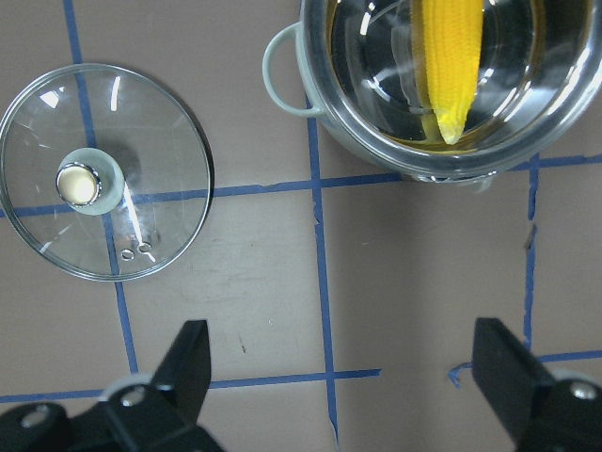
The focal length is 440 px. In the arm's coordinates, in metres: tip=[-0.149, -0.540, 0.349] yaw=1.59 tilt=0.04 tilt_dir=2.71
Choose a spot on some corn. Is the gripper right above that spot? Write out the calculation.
Corn: pixel (452, 23)
Where the gripper would land: (321, 208)
Gap right in the picture ≈ 0.107 m
Gap up in the picture ≈ 0.164 m
Picture right, in the arm's axes = (cos(yaw), sin(yaw)) = (cos(1.59), sin(1.59)) = (-0.019, 1.000)
Picture up, in the arm's axes = (-sin(yaw), cos(yaw)) = (-1.000, -0.019)
Move = gap right × picture right + gap up × picture up = 0.107 × (-0.019, 1.000) + 0.164 × (-1.000, -0.019) = (-0.166, 0.104) m
New position = tip + move = (-0.149, -0.540) + (-0.166, 0.104) = (-0.315, -0.436) m
Length of the move = √((-0.166)² + 0.104²) = 0.196 m
Lined up (within 0.02 m)? 0.196 ≥ 0.02, so no
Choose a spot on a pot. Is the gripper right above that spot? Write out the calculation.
Pot: pixel (360, 63)
Where the gripper would land: (321, 208)
Gap right in the picture ≈ 0.038 m
Gap up in the picture ≈ 0.143 m
Picture right, in the arm's axes = (cos(yaw), sin(yaw)) = (cos(1.59), sin(1.59)) = (-0.019, 1.000)
Picture up, in the arm's axes = (-sin(yaw), cos(yaw)) = (-1.000, -0.019)
Move = gap right × picture right + gap up × picture up = 0.038 × (-0.019, 1.000) + 0.143 × (-1.000, -0.019) = (-0.144, 0.035) m
New position = tip + move = (-0.149, -0.540) + (-0.144, 0.035) = (-0.293, -0.505) m
Length of the move = √((-0.144)² + 0.035²) = 0.148 m
Lined up (within 0.02 m)? 0.148 ≥ 0.02, so no
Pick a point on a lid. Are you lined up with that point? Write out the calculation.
Lid: pixel (105, 176)
Where the gripper would land: (321, 208)
Gap right in the picture ≈ -0.217 m
Gap up in the picture ≈ 0.041 m
Picture right, in the arm's axes = (cos(yaw), sin(yaw)) = (cos(1.59), sin(1.59)) = (-0.019, 1.000)
Picture up, in the arm's axes = (-sin(yaw), cos(yaw)) = (-1.000, -0.019)
Move = gap right × picture right + gap up × picture up = -0.217 × (-0.019, 1.000) + 0.041 × (-1.000, -0.019) = (-0.037, -0.218) m
New position = tip + move = (-0.149, -0.540) + (-0.037, -0.218) = (-0.186, -0.758) m
Length of the move = √((-0.037)² + (-0.218)²) = 0.221 m
Lined up (within 0.02 m)? 0.221 ≥ 0.02, so no
